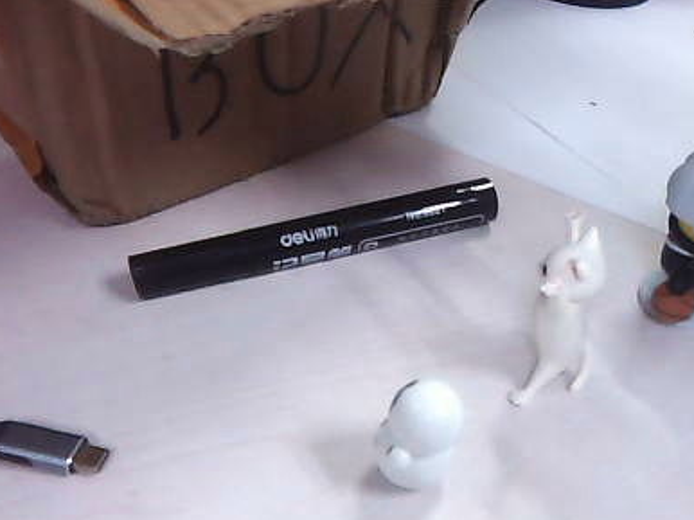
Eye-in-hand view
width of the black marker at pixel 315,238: 1.8 centimeters
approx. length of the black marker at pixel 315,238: 14.0 centimeters
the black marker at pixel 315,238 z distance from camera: 29.7 centimeters
